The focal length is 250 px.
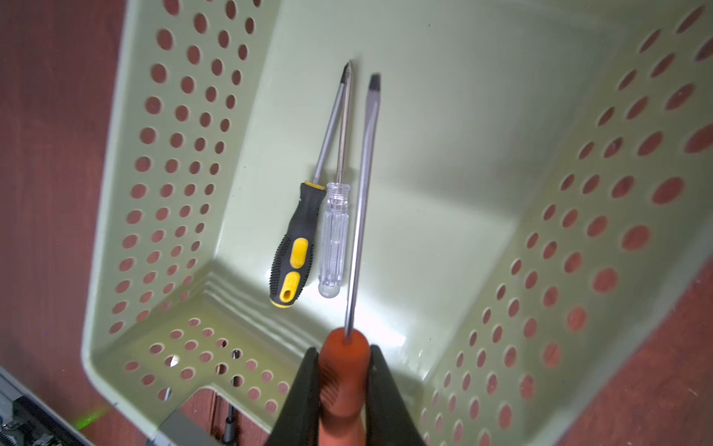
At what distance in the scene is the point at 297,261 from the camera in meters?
0.173

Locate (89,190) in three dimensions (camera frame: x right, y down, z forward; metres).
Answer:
(-0.263, -0.028, 0.255)

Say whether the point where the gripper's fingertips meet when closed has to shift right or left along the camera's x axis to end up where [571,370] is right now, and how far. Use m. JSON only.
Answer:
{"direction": "right", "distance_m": 0.073}

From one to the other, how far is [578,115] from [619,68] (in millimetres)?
22

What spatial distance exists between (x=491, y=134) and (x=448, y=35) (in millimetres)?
59

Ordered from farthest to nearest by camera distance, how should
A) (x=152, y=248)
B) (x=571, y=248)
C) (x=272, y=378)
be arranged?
(x=272, y=378)
(x=152, y=248)
(x=571, y=248)

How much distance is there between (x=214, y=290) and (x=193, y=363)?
0.058 meters

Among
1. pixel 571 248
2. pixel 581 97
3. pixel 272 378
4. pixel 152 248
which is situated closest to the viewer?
pixel 571 248

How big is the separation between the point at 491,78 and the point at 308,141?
117 mm

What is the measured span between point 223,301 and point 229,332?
0.026 metres

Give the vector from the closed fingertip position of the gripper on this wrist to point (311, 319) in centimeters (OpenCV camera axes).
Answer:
(-2.9, 2.3, 10.3)

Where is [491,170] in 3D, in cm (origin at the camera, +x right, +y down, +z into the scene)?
(8.6, -2.7, 14.8)

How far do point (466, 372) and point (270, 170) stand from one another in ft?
0.575

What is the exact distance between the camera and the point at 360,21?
0.157 meters

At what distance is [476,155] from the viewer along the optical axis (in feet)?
0.489

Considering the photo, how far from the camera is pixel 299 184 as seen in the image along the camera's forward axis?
0.606 feet

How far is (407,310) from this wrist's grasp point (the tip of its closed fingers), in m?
0.090

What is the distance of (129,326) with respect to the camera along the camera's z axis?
6.68 inches

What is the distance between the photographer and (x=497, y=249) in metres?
0.153

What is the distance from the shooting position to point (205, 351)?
191 millimetres

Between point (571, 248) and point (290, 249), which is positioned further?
point (290, 249)

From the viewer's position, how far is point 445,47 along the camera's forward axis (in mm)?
145

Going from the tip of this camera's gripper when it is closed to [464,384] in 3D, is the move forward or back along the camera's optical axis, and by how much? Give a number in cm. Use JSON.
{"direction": "forward", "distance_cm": 4.0}

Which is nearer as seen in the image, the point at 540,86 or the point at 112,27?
the point at 540,86

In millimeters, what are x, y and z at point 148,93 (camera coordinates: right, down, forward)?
(-100, -60, 126)

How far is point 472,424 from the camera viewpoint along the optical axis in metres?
0.114

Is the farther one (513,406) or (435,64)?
(435,64)
